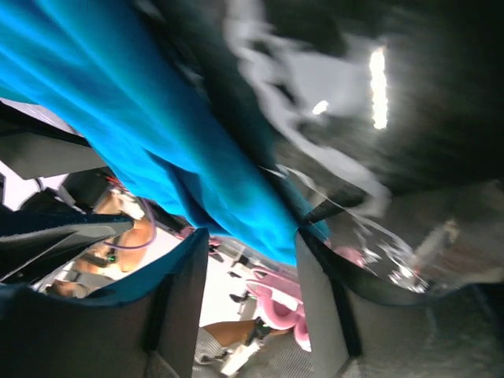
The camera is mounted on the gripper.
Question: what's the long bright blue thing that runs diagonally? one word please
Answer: cloth

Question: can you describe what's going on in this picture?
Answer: a gripper's dark fingers reach in from the bottom edge, near a long strip of bright blue material running diagonally across the view. there's a dark, shiny surface with pale streaks on the right, and a blurry jumble of things in the lower left, including something pink. the whole shot is tilted and pretty blurry.

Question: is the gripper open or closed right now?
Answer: it's open, with a gap between the two fingers.

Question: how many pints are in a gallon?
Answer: there are 8 pints in a gallon.

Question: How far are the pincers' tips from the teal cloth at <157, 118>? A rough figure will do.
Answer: Around 9 cm.

